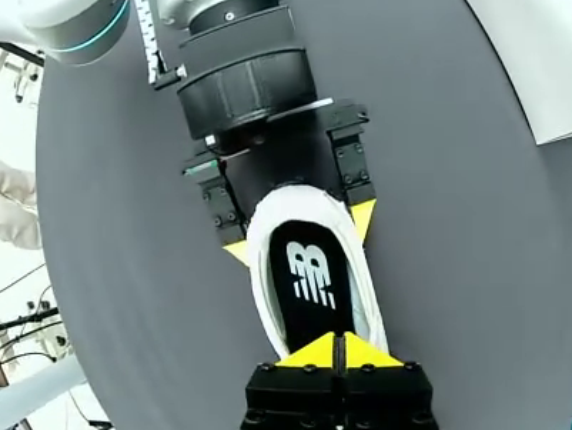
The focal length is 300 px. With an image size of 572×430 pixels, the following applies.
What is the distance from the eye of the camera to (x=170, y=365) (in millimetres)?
308

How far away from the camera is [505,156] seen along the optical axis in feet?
0.778

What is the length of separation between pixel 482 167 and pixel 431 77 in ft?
0.346

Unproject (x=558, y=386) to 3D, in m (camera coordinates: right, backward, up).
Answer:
(0.330, -0.210, -0.220)

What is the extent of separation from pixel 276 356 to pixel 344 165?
20.0 cm

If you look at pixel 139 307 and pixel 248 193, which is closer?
pixel 248 193

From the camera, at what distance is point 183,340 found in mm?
303

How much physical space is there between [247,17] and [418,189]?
0.676 ft

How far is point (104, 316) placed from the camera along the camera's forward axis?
33.0cm

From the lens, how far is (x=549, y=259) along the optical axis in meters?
0.223

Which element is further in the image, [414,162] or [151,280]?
[151,280]

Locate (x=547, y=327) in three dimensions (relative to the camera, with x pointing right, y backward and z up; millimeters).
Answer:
(284, -221, -127)

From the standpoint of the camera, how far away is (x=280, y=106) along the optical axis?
0.121m

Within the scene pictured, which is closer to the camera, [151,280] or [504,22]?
[504,22]

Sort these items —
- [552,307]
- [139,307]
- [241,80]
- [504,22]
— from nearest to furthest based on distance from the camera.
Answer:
[241,80], [504,22], [552,307], [139,307]

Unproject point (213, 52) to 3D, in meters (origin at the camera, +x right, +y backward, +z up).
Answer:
(-0.042, -0.141, 0.086)

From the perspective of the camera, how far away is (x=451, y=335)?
0.246 m

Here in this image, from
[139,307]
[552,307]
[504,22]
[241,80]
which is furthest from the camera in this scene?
[139,307]

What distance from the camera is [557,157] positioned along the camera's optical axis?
0.222 m

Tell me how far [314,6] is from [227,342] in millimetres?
378

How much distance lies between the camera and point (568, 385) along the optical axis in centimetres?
20.5

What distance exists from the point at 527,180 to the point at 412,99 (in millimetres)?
147

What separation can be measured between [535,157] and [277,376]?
0.320 metres
